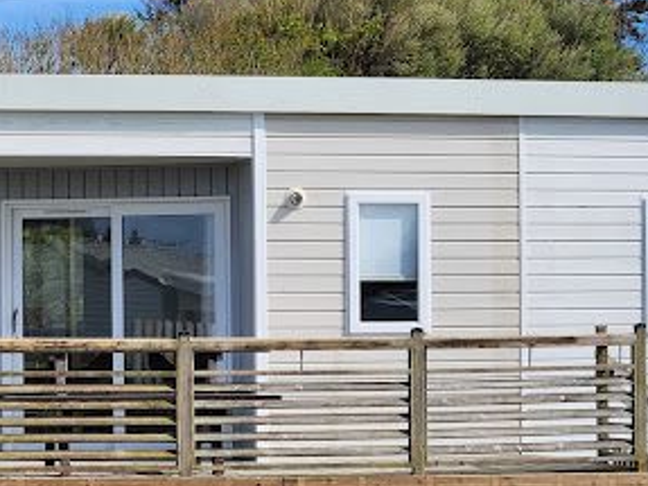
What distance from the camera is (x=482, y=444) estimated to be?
13.4 meters

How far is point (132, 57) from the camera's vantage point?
29465 millimetres

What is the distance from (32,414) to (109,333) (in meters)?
0.76

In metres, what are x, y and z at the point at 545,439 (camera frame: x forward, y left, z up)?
(13.28, -1.41, -1.25)

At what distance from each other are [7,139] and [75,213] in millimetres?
1629

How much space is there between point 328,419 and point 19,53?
18028mm

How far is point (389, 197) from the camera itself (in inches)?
534

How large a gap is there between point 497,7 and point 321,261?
20.8 metres

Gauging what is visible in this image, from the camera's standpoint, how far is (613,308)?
1399cm

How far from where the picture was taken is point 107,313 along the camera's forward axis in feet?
47.6

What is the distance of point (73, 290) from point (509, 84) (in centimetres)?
339

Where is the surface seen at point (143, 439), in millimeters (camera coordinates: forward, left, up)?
(11833, 1026, -1115)

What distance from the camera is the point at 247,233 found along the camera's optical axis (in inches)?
542

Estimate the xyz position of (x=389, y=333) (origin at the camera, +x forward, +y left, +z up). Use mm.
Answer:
(13476, -424, -585)

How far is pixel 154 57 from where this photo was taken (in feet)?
97.5

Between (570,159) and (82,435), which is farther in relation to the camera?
(570,159)

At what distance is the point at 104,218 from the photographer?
1447 centimetres

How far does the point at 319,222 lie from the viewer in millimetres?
13454

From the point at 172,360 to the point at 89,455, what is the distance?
2.19 metres

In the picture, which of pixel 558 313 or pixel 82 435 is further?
pixel 558 313
